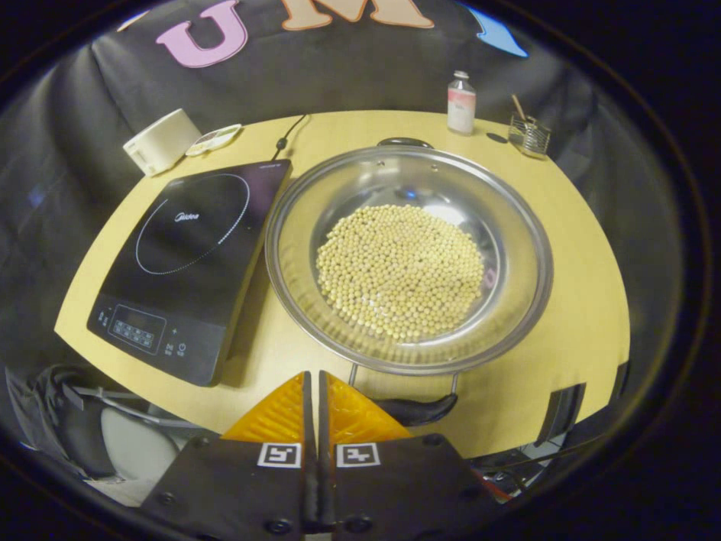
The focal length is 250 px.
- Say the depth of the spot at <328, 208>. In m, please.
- about 0.29 m
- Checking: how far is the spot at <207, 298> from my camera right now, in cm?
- about 20 cm
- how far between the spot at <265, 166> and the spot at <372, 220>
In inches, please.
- about 7 in
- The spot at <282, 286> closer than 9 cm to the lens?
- no
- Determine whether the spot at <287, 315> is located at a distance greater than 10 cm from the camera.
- yes
